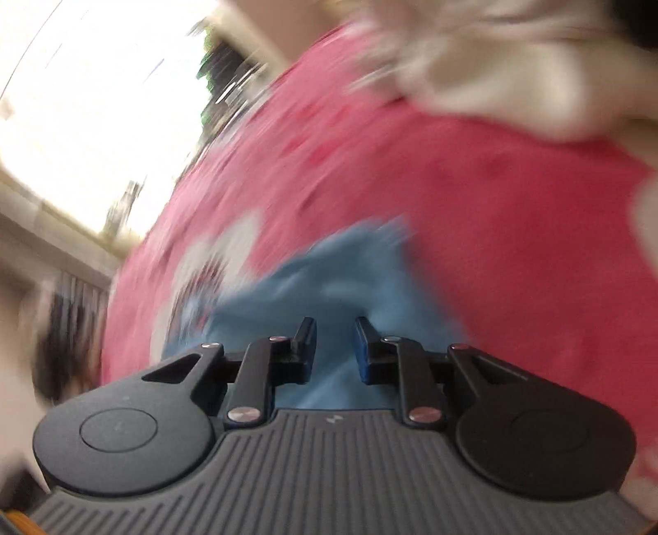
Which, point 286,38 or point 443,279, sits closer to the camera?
point 443,279

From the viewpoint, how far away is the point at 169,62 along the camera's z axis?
2282 millimetres

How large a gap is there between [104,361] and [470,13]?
2.624 ft

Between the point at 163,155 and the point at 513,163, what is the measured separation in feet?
11.538

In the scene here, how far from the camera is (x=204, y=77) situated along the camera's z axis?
162.3cm

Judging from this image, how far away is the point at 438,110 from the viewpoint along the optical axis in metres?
0.218

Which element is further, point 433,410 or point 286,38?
point 286,38

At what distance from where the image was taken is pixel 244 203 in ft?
1.206

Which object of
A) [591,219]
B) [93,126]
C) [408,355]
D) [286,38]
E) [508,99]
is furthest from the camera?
[93,126]

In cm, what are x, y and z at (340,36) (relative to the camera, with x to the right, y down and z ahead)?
(0.9, -49.1, 55.1)

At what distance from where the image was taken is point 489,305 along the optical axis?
131 mm

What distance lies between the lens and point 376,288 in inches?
5.80

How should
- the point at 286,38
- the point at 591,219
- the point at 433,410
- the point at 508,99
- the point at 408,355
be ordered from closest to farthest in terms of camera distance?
the point at 433,410
the point at 408,355
the point at 591,219
the point at 508,99
the point at 286,38

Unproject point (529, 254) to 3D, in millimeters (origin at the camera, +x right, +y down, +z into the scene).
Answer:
(94, -2, 129)

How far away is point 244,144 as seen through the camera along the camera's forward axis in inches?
19.80

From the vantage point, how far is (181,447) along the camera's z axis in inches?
1.77

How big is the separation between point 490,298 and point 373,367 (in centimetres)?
7.6

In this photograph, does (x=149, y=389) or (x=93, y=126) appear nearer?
(x=149, y=389)

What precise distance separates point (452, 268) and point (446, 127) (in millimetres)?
124

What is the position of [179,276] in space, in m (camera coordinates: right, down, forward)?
(-0.221, 0.025, 0.396)

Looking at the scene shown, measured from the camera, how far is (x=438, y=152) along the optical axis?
20.5 centimetres

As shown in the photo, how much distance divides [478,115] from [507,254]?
0.375 ft

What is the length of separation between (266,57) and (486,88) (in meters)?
1.492
